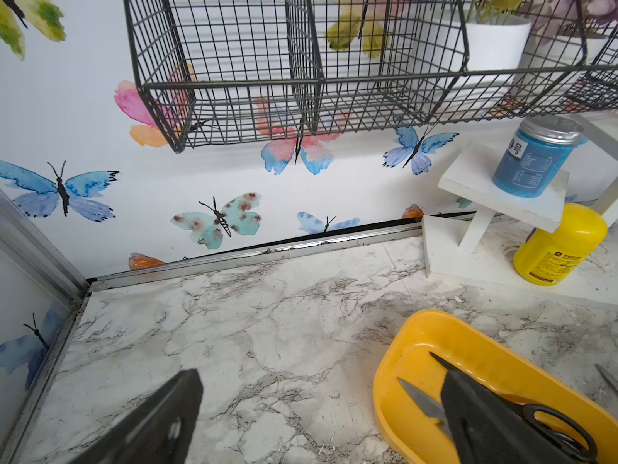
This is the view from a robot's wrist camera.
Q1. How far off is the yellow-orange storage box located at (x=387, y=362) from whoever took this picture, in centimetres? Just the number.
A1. 29.7

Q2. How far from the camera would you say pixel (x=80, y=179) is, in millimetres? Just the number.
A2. 370

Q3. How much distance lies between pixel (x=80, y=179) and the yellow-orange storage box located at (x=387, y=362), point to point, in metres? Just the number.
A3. 0.459

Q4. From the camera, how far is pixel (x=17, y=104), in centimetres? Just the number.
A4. 30.7

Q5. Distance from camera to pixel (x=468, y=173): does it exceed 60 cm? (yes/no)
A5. no

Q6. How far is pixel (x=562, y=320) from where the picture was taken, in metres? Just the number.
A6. 0.391

